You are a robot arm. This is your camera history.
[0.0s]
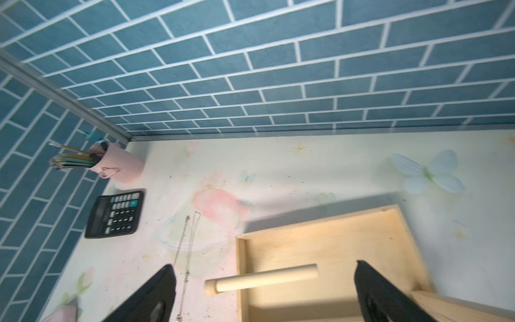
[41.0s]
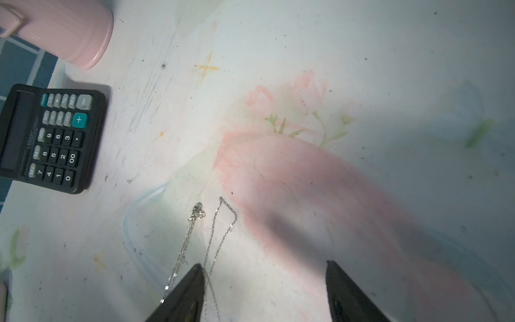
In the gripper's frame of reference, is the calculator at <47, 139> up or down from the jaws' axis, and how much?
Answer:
up by 0.017 meters
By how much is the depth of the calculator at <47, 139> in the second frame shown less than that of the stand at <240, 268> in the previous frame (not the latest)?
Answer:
0.138 meters
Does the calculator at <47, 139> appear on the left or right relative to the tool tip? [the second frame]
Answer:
left
